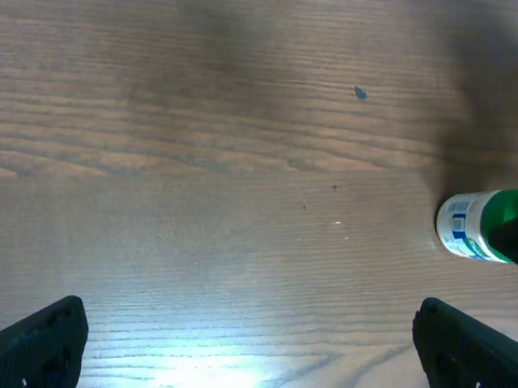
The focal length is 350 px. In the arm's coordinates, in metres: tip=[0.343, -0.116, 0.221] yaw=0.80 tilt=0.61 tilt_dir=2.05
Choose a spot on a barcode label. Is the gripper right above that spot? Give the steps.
Barcode label: at (459, 206)
Spot straight below the gripper: (190, 261)
Error right in the picture ≈ 0.258 m
Error up in the picture ≈ 0.056 m
Picture right, in the arm's axes = (cos(yaw), sin(yaw)) = (cos(0.80), sin(0.80)) = (0.697, 0.717)
Picture up, in the arm's axes = (-sin(yaw), cos(yaw)) = (-0.717, 0.697)
Move = error right × picture right + error up × picture up = 0.258 × (0.697, 0.717) + 0.056 × (-0.717, 0.697) = (0.140, 0.224) m
Target = tip + move = (0.343, -0.116) + (0.140, 0.224) = (0.483, 0.108) m
Distance to move = √(0.140² + 0.224²) = 0.264 m
Lined up (within 0.02 m)? 0.264 ≥ 0.02, so no
